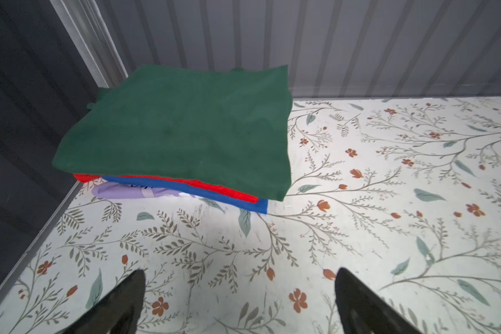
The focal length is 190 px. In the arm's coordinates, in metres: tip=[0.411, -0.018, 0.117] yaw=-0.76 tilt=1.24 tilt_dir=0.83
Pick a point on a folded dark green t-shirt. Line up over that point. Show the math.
Folded dark green t-shirt: at (178, 130)
Spot straight below the gripper: (244, 320)
Error right in the image ≈ -0.075 m
Error up in the image ≈ 0.177 m
Image right, in the arm's axes = (cos(yaw), sin(yaw)) = (cos(-0.76), sin(-0.76)) = (0.725, -0.689)
Image up, in the arm's axes = (-sin(yaw), cos(yaw)) = (0.689, 0.725)
Move = error right * image right + error up * image up = -0.075 * (0.725, -0.689) + 0.177 * (0.689, 0.725) = (0.068, 0.180) m
New position = tip + move = (0.411, -0.018) + (0.068, 0.180) = (0.479, 0.162) m
Length of the move = sqrt(0.068^2 + 0.180^2) = 0.192 m
Lined up to begin with (within 0.02 m)? 0.192 >= 0.02, so no
